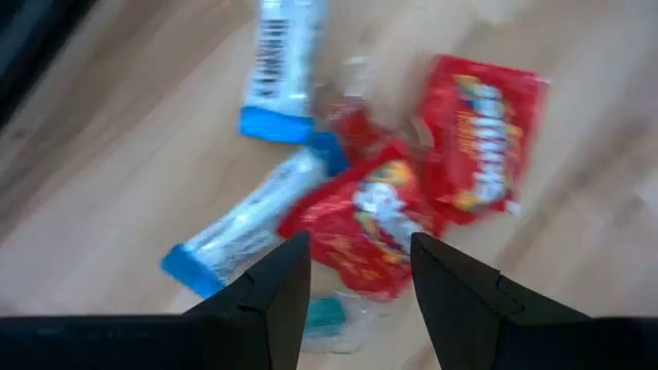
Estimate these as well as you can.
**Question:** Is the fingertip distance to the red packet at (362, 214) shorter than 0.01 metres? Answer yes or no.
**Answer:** no

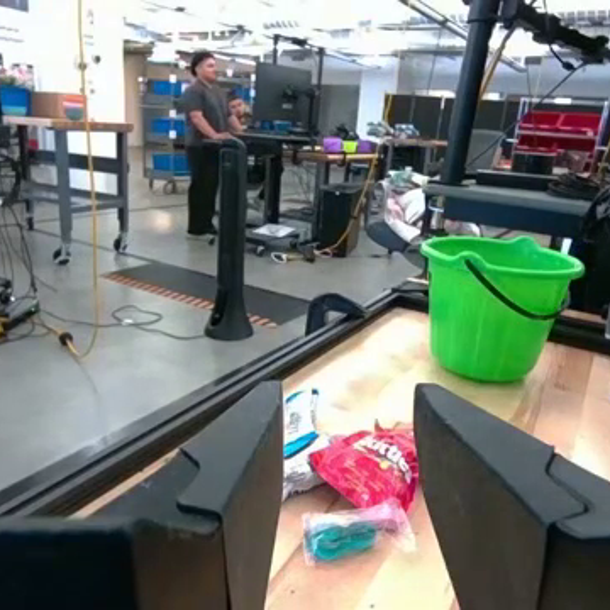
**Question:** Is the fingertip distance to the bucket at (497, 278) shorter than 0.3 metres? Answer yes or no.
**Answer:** no

